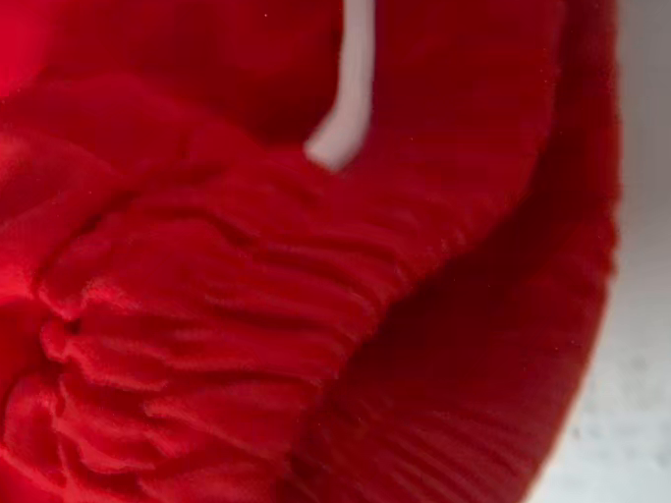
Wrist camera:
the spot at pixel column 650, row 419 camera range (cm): 14.9
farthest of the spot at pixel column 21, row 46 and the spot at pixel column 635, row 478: spot at pixel column 21, row 46
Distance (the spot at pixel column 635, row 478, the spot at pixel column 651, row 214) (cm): 4.8
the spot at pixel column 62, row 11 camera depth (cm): 18.0
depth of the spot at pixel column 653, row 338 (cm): 14.8
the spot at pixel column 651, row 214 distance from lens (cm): 14.6
